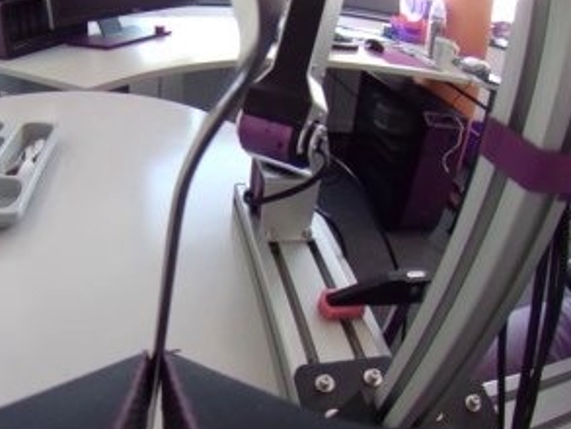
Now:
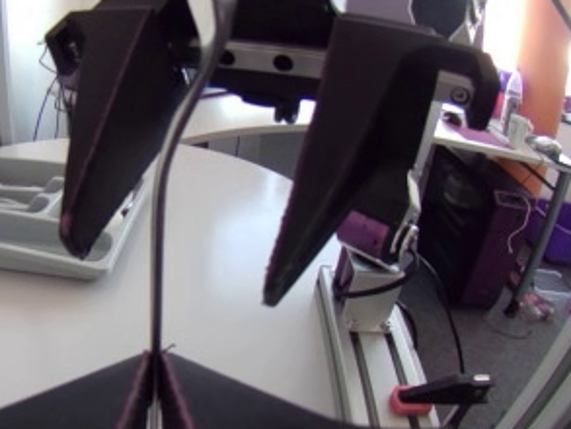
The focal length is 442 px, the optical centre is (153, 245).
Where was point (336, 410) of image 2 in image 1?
[264, 323]
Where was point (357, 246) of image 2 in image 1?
[264, 154]
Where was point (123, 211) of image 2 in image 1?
[33, 158]
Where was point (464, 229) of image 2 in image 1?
[398, 153]
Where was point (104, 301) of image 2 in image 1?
[22, 244]
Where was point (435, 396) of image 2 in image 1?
[367, 297]
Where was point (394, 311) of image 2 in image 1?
[316, 219]
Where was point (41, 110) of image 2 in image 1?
out of view
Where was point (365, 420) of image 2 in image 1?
[293, 327]
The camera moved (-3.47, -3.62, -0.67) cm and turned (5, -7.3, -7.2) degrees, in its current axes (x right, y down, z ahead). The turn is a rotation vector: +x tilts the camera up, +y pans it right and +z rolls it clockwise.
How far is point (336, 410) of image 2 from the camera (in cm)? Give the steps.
In image 1: (264, 323)
Lens distortion: too large to triangulate
Depth by eye ≈ 37.1 cm
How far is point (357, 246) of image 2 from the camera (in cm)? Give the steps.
In image 1: (264, 154)
Lens distortion: too large to triangulate
Depth by eye ≈ 41.3 cm
